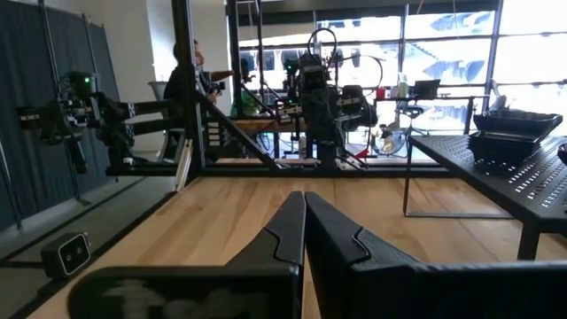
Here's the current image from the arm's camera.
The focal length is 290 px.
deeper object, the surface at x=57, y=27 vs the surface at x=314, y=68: The surface at x=57, y=27
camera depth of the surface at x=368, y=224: 51.6 cm
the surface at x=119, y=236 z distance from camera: 50.3 cm
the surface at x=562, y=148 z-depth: 29.3 cm
